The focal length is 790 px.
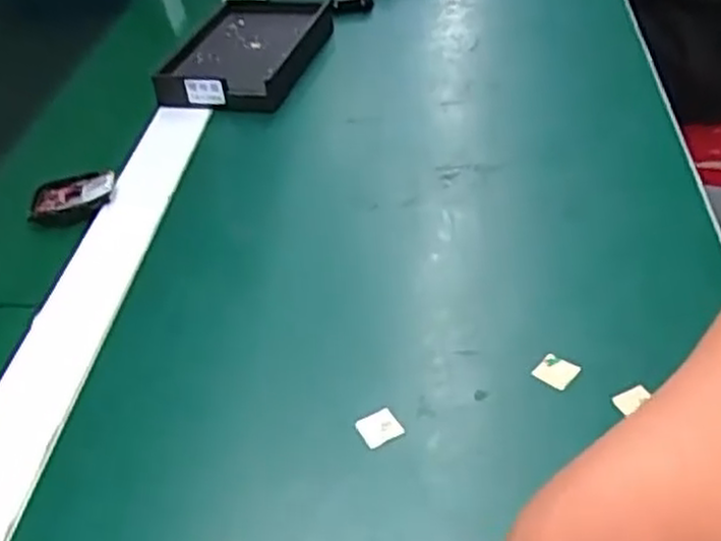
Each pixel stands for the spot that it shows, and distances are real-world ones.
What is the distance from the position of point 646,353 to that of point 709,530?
0.18 metres

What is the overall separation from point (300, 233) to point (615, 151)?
187mm

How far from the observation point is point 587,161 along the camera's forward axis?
45.1 cm

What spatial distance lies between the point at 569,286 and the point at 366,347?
10.2cm

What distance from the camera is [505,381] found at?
13.14 inches

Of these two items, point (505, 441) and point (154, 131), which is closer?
point (505, 441)

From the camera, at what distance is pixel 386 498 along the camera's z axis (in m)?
0.30

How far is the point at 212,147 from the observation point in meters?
0.53

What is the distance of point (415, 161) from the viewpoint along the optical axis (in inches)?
18.42

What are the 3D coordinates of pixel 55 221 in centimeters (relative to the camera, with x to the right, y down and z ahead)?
(-18.0, -2.9, 46.7)

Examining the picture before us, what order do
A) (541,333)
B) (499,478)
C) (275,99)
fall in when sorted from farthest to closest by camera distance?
(275,99)
(541,333)
(499,478)

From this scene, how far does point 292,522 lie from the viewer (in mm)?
294

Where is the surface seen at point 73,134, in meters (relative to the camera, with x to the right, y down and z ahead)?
(-0.370, -0.175, 1.025)

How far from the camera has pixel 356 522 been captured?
0.29m

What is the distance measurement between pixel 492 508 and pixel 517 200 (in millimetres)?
195

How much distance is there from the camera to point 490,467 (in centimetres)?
30.3

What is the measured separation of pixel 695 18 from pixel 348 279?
29.15 inches

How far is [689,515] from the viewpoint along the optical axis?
172mm

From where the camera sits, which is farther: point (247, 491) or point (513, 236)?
point (513, 236)

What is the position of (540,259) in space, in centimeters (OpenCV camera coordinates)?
(8.9, -0.5, 39.2)

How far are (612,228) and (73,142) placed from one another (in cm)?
81.8

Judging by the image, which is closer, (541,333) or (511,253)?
(541,333)

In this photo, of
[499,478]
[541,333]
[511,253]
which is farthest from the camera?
[511,253]
